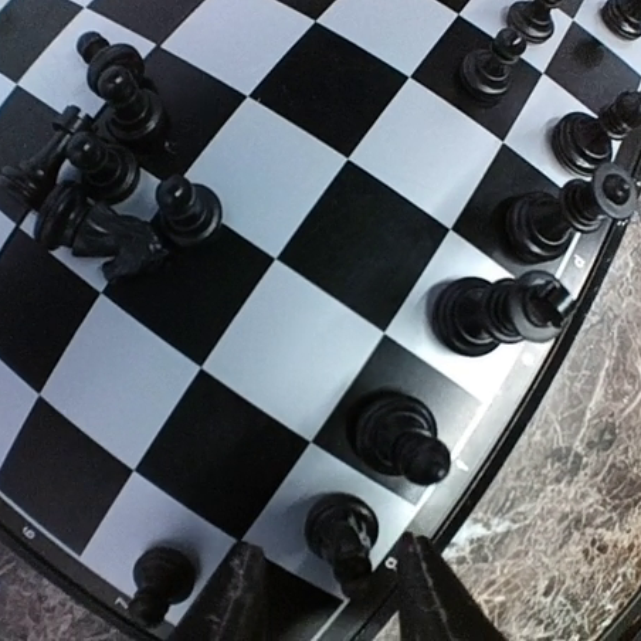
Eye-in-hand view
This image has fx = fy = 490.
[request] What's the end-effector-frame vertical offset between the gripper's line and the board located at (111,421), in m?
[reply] up: 0.015
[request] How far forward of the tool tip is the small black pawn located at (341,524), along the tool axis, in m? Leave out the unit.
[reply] 0.011
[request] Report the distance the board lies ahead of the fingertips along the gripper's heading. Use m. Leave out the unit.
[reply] 0.026
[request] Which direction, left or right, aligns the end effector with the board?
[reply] left
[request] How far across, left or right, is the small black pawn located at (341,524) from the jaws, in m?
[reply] right: 0.002
